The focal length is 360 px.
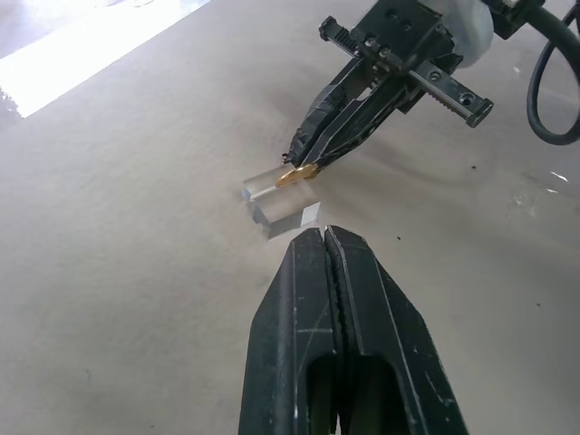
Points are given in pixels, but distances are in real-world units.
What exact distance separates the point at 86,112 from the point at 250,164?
0.353 ft

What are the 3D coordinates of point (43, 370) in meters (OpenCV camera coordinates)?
(-0.096, 0.060, 0.137)

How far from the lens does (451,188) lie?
0.209 meters

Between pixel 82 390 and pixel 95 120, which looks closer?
pixel 82 390

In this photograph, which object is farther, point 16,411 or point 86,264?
point 86,264

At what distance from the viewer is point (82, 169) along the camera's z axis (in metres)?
0.193

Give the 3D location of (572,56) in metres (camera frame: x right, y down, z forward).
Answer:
(0.141, -0.080, 0.175)

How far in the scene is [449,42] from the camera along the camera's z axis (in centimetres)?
16.7

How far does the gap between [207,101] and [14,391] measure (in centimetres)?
18.1

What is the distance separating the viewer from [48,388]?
0.134m

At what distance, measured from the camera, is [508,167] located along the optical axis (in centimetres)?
22.1

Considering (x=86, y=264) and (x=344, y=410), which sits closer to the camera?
(x=344, y=410)

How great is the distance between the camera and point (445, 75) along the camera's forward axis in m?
0.166

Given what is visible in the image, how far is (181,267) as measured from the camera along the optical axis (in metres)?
0.167

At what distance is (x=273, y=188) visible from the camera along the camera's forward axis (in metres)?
0.185

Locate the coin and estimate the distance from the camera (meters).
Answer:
[295, 173], 0.188 meters

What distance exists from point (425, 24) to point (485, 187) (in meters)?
0.101

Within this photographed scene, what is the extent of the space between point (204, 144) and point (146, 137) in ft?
0.113
